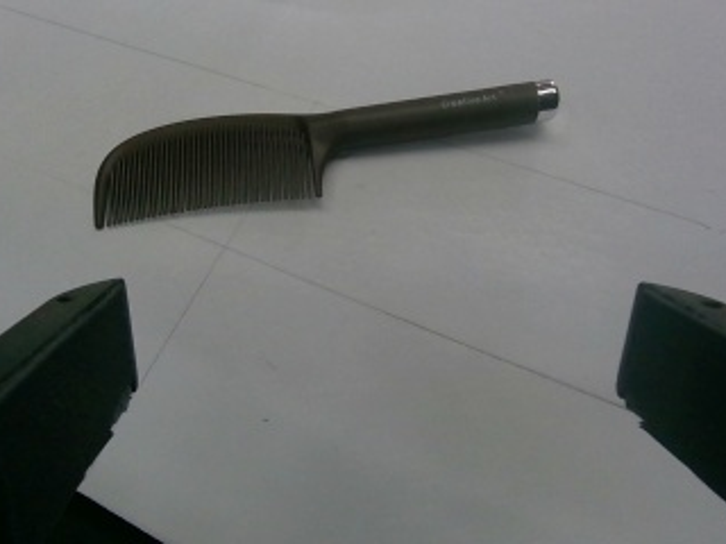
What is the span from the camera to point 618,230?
0.728 ft

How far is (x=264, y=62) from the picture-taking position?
0.27 metres

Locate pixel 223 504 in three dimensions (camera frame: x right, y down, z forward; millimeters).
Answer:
(-50, 83, 172)

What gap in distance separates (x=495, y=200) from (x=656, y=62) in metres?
0.13

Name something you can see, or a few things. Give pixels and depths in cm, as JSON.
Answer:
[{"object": "dark comb", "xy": [223, 171], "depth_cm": 22.8}]

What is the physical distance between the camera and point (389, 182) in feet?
0.76

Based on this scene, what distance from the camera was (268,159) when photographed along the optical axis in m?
0.23

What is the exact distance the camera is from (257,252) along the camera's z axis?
21.5cm

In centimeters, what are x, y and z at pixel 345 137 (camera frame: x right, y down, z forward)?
(-0.8, -6.3, 23.0)

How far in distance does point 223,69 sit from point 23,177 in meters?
0.12

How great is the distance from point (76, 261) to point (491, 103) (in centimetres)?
20.1

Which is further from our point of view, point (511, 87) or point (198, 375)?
point (511, 87)

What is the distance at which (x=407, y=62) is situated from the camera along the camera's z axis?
0.874 ft

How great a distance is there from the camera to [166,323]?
20.0 cm

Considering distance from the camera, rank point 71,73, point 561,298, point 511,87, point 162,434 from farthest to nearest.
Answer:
1. point 71,73
2. point 511,87
3. point 561,298
4. point 162,434

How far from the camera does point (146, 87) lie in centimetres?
25.8

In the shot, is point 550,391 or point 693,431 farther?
point 550,391
